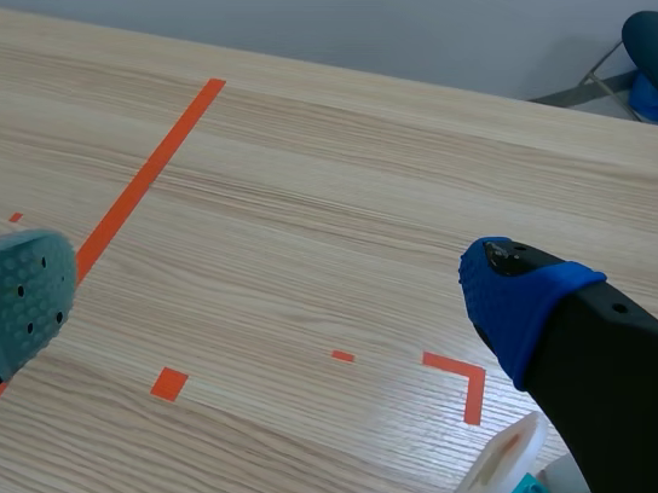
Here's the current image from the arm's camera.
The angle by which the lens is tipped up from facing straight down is 34 degrees.
